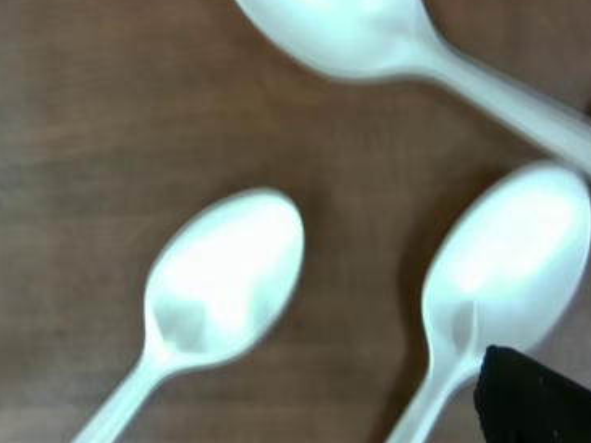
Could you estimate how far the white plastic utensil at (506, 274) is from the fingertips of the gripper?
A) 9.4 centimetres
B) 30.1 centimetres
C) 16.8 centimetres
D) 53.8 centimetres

A)

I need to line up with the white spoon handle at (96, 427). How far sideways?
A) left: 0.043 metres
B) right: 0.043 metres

A)

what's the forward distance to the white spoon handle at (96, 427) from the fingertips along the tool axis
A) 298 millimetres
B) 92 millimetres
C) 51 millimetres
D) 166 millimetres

C)

